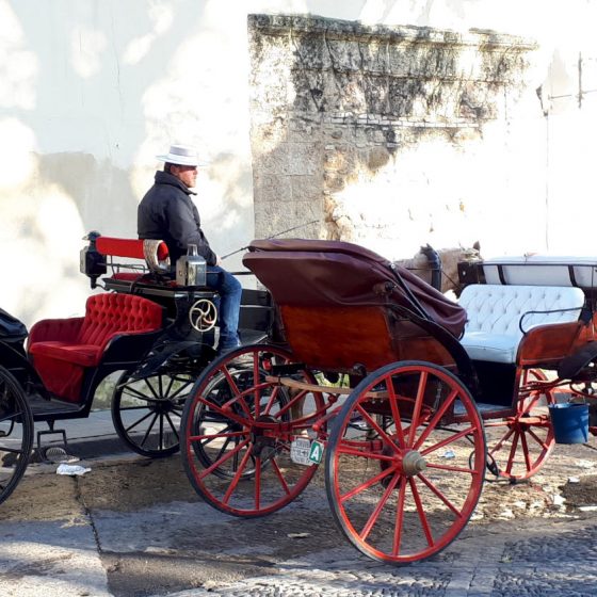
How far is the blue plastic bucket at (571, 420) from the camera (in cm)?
568.8
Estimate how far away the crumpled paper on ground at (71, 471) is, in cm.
655.9
